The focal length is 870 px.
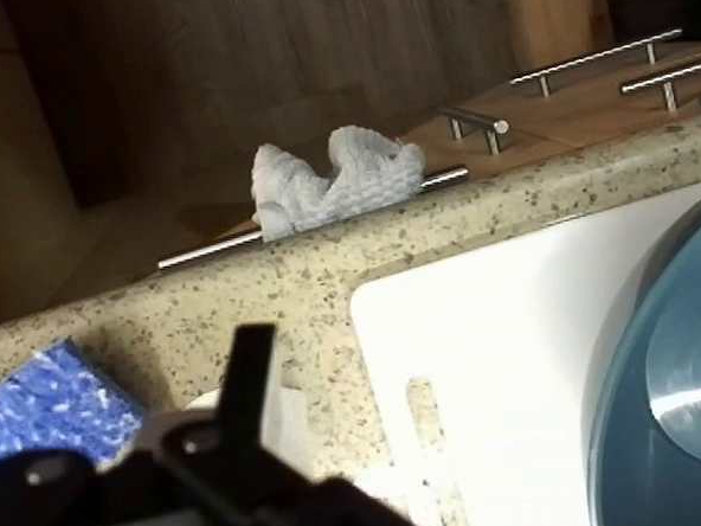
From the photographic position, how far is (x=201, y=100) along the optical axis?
1239 mm

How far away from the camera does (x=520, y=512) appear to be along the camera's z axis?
50.6cm

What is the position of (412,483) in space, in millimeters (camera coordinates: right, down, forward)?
(36, 127, 496)

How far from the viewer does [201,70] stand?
1230mm

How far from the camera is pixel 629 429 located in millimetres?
473

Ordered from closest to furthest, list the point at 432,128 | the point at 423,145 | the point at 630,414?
the point at 630,414 → the point at 423,145 → the point at 432,128

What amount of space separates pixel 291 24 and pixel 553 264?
2.803ft

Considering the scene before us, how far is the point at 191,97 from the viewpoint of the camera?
1.235 meters

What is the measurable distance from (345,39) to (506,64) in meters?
0.243

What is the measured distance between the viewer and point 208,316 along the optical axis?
46.6 centimetres

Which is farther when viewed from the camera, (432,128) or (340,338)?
(432,128)

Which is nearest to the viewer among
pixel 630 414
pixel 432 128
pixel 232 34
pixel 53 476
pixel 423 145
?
pixel 53 476

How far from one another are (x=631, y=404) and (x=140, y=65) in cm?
93.1

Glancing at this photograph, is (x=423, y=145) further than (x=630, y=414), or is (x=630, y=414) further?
(x=423, y=145)

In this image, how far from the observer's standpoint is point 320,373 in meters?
0.480

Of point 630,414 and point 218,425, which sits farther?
point 630,414

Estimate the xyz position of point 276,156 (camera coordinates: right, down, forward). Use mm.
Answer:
(-50, -71, 586)

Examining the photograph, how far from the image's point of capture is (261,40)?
1235 mm

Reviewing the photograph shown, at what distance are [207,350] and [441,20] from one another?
2.991 feet

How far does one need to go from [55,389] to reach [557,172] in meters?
0.287

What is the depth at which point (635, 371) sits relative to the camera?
18.88 inches

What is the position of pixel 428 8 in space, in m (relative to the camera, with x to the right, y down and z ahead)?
(0.112, -0.367, 1.257)

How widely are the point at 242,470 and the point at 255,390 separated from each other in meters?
0.023
